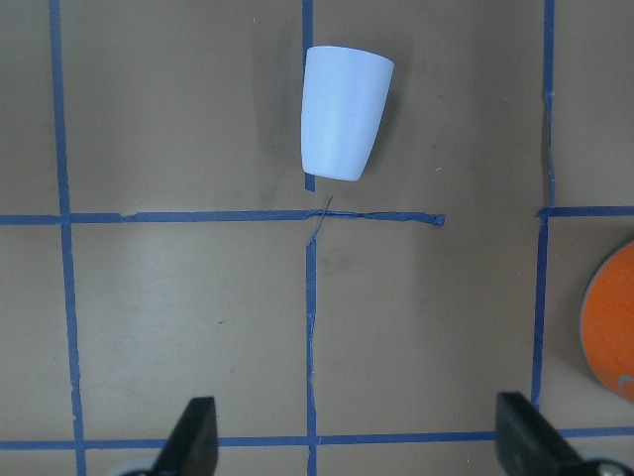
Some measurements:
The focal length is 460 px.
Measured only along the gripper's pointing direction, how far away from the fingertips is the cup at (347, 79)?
9.6 inches
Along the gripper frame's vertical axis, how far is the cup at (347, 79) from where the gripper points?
6.6 inches up
